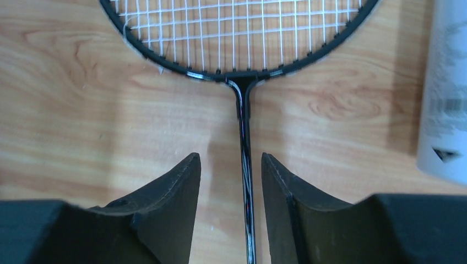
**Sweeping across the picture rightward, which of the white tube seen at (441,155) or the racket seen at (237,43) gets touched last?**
the white tube

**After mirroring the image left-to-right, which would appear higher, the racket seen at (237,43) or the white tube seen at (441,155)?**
the racket

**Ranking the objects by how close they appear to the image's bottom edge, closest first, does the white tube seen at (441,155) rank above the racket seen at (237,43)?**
yes

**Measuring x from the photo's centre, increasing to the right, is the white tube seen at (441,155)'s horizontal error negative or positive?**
positive

